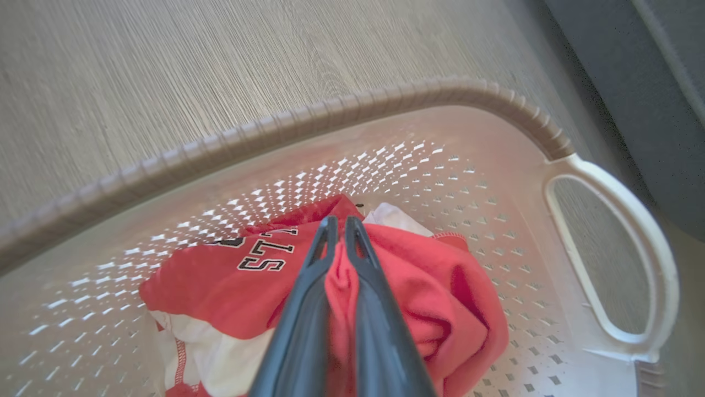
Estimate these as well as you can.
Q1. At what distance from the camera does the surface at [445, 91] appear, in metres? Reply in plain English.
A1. Seen from the camera, the surface at [445, 91] lies at a depth of 0.107 metres.

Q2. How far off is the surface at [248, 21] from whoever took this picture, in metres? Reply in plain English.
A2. In camera coordinates, the surface at [248, 21] has a depth of 0.266 metres.

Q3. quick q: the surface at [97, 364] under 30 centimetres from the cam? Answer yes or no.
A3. Yes

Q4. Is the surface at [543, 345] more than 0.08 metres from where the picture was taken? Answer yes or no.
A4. Yes

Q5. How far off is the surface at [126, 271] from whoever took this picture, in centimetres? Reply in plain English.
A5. The range from the camera to the surface at [126, 271] is 14.1 centimetres.

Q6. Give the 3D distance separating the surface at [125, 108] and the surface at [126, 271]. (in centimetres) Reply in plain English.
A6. The real-world distance between the surface at [125, 108] and the surface at [126, 271] is approximately 16.3 centimetres.

